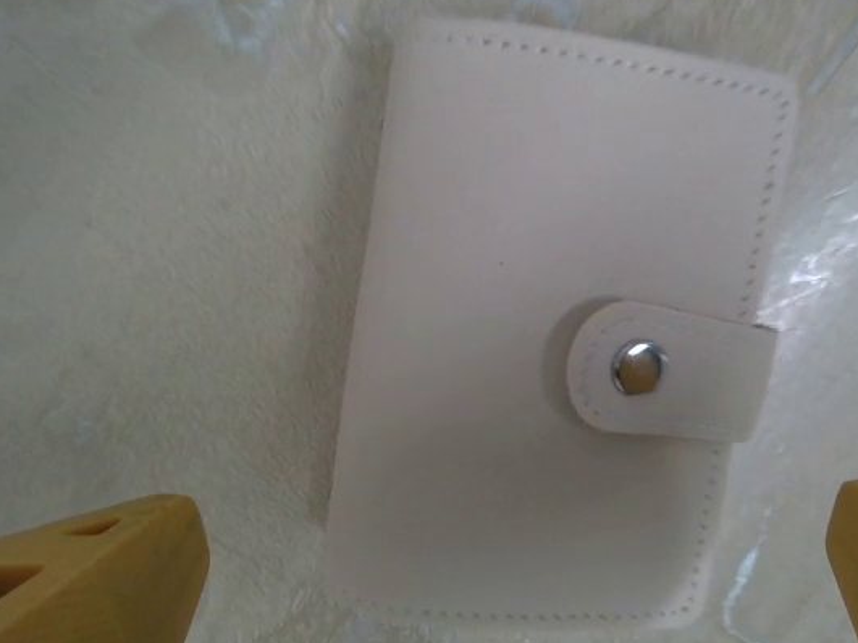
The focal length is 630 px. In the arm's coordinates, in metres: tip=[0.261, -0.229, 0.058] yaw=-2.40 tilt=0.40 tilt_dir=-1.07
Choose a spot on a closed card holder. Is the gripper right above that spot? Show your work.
Closed card holder: at (559, 336)
Where the gripper would land: (500, 476)
Gap right in the picture ≈ 0.010 m
Gap up in the picture ≈ 0.024 m
Picture right, in the arm's axes = (cos(yaw), sin(yaw)) = (cos(-2.40), sin(-2.40)) = (-0.737, -0.675)
Picture up, in the arm's axes = (-sin(yaw), cos(yaw)) = (0.675, -0.737)
Move = gap right · picture right + gap up · picture up = 0.010 · (-0.737, -0.675) + 0.024 · (0.675, -0.737) = (0.009, -0.024) m
Target = tip + move = (0.261, -0.229) + (0.009, -0.024) = (0.270, -0.253) m
Distance to move = √(0.009² + (-0.024)²) = 0.026 m
Lined up (within 0.02 m)? 0.026 ≥ 0.02, so no
